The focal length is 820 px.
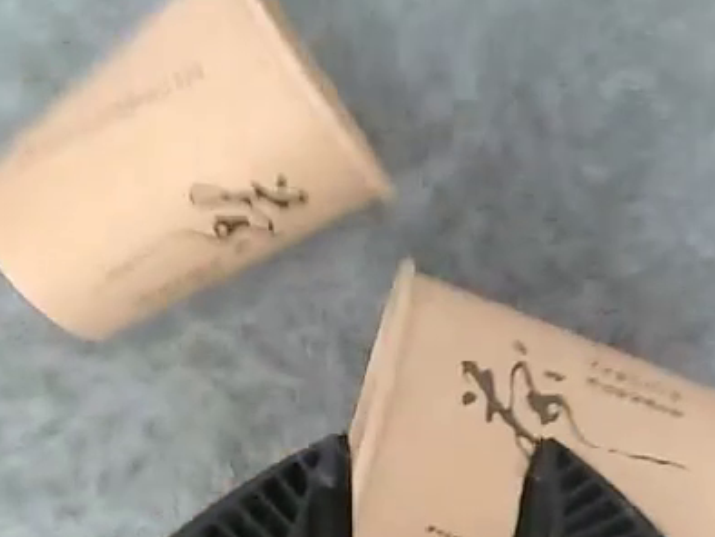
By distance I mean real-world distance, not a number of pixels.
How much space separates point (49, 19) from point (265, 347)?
0.123m

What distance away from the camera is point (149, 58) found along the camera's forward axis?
0.626 ft

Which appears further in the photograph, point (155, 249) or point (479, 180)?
point (479, 180)

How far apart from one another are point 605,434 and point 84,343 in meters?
0.157

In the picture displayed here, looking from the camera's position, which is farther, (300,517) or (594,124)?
(594,124)

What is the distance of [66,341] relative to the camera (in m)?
0.247

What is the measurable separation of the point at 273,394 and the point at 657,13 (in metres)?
0.159

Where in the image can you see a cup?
[577, 423]

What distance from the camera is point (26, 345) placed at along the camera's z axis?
0.816 ft

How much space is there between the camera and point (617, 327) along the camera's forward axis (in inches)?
9.05

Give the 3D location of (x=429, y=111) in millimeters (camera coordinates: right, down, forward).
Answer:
(21, -46, 246)

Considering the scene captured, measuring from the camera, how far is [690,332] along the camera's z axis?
0.227 metres

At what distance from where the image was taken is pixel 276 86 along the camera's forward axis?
18.1 centimetres

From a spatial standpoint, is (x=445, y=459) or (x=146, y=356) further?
(x=146, y=356)

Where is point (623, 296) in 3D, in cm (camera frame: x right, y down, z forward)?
(7.6, 0.8, 23.1)

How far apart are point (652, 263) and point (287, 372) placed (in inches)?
4.33

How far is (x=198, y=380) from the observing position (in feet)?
0.790

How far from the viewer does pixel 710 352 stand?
226 mm
